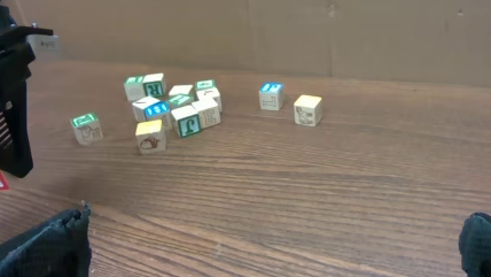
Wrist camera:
Bucketing x into two bins where bin 0 is the left half, which does the spoon-marked cube at pixel [150, 129] fall in, column 0 or column 1? column 0
Taking horizontal pixel position as a number rising toward the right, does the spoon-marked cube at pixel [150, 129] score lower than the white cube at pixel [308, 105]? yes
